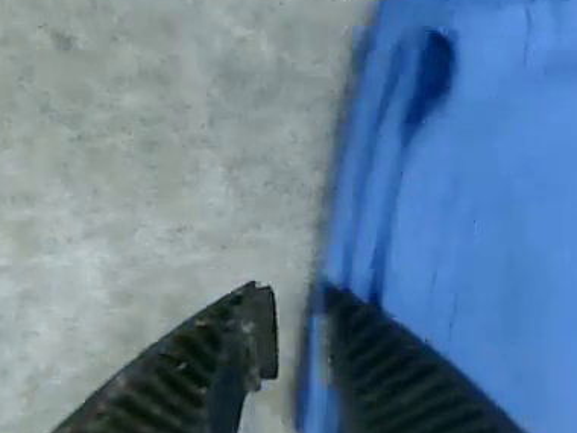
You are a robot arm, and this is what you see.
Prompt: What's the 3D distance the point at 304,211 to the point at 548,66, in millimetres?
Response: It comes to 55 mm.

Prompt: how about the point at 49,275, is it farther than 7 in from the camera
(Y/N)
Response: N.

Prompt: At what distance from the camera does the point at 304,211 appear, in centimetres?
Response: The camera is 14.4 cm from the point at 304,211.

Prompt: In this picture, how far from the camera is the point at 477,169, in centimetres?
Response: Somewhere near 13.3 cm.

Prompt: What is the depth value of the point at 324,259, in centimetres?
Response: That's 14.8 cm.

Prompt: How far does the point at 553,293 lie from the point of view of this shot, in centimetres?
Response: That's 14.2 cm.

